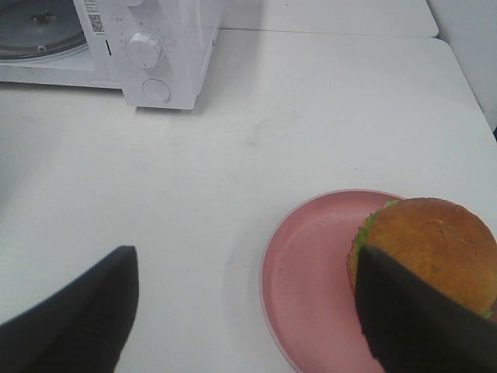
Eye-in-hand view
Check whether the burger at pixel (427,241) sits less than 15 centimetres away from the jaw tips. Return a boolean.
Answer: False
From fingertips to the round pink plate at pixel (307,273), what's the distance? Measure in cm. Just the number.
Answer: 27.1
